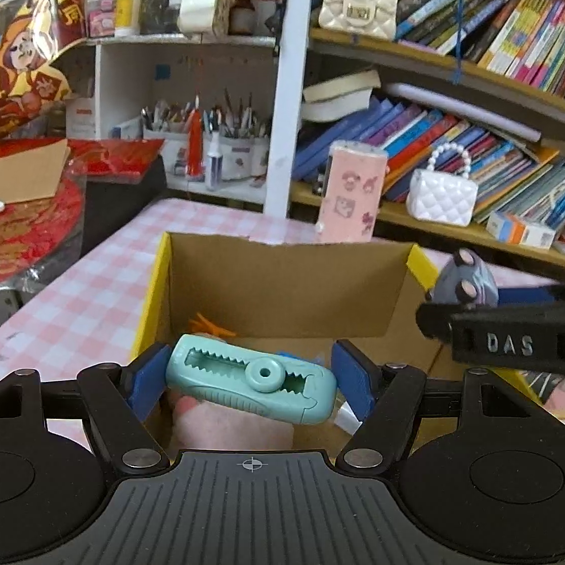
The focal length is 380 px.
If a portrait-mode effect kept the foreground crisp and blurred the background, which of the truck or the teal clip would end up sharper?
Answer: the teal clip
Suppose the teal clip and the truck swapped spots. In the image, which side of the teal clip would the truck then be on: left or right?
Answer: left
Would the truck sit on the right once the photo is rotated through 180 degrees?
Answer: no
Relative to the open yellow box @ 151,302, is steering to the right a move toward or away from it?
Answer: away from
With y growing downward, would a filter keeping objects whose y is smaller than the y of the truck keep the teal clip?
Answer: no
